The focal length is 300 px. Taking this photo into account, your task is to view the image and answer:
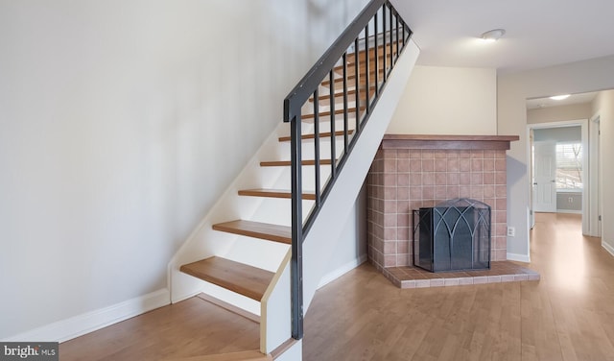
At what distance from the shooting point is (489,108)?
3574mm

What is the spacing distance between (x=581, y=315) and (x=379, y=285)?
1.47m

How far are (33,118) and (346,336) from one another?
2.00 meters

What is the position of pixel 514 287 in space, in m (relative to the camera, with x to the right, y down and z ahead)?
(1.91, 0.98, 2.75)

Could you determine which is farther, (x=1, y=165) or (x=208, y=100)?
(x=208, y=100)

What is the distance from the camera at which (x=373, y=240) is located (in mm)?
3439

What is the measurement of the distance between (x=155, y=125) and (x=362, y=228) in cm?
258

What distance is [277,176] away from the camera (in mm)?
2385

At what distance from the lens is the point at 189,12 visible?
179 cm

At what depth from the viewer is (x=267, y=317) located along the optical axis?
3.86ft

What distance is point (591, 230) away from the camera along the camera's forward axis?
4816 millimetres

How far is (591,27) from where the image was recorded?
8.18 ft

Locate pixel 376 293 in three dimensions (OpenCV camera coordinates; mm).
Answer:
(612, 992, 2631)

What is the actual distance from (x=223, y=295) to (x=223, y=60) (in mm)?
1525

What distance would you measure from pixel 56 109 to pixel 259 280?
1.22 metres

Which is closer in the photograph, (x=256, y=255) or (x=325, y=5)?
(x=256, y=255)

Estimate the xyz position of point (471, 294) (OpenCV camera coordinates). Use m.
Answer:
(1.43, 0.99, 2.60)

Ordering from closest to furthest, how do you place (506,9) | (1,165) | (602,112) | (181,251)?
(1,165)
(181,251)
(506,9)
(602,112)

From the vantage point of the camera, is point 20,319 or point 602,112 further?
point 602,112

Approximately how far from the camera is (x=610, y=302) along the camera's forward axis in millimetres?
2383

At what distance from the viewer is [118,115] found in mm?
1519

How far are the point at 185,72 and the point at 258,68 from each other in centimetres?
65

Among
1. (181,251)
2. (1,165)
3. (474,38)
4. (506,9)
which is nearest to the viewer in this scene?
(1,165)
